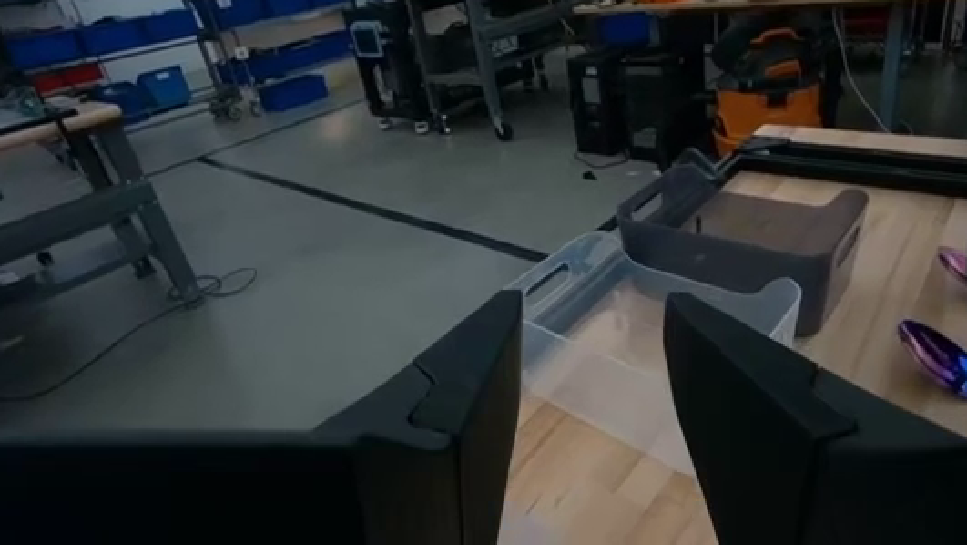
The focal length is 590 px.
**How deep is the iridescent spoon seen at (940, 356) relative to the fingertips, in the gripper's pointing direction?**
26.0 centimetres

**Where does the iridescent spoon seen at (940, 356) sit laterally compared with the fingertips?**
right by 26.4 centimetres

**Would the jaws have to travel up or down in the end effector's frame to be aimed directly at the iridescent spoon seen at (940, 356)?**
down

